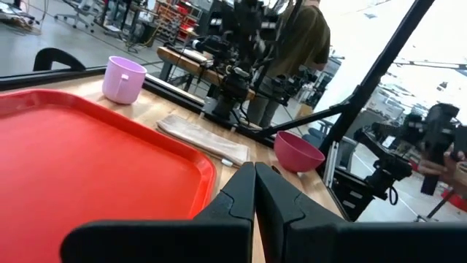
- Is 200 millimetres more than the distance from the fingertips to the tray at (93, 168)? Format: JSON
- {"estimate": false}
